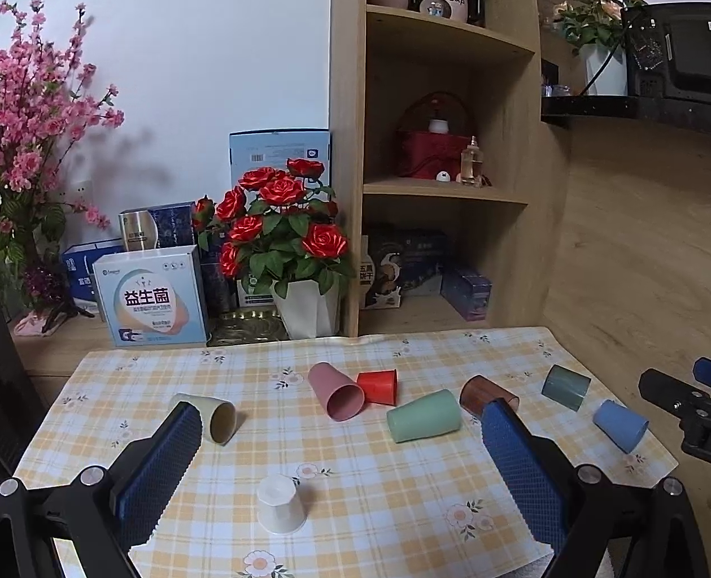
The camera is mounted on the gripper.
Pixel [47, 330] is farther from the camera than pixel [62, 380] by 13.7 centimetres.
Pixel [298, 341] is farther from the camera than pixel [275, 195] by 20.3 centimetres.
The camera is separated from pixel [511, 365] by 72.3 centimetres.
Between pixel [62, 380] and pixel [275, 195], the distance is 73.6 centimetres.
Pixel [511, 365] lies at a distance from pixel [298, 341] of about 49.2 centimetres.
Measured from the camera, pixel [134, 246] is 78.2 centimetres away.
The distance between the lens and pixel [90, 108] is 62.2 centimetres.
